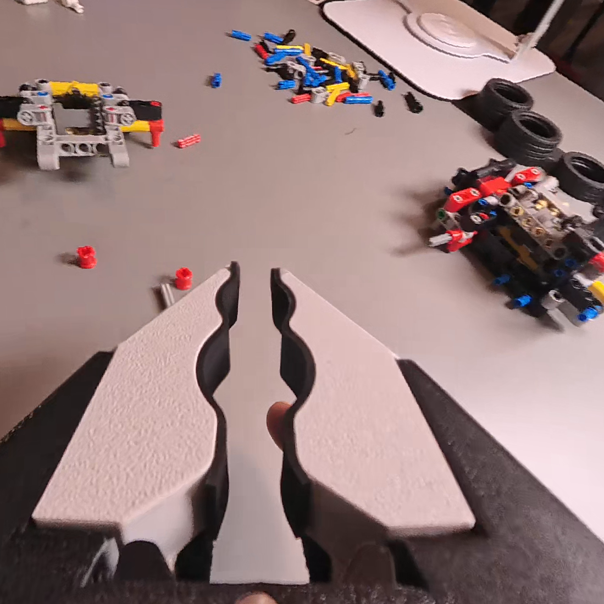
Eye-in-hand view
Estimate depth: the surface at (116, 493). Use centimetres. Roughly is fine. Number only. 6
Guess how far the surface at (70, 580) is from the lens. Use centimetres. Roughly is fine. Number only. 5
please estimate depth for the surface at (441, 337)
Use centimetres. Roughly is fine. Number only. 23
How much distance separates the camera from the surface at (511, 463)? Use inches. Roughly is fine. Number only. 3
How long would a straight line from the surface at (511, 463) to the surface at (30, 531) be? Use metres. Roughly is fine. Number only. 0.07
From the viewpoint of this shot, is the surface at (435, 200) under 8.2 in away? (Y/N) N
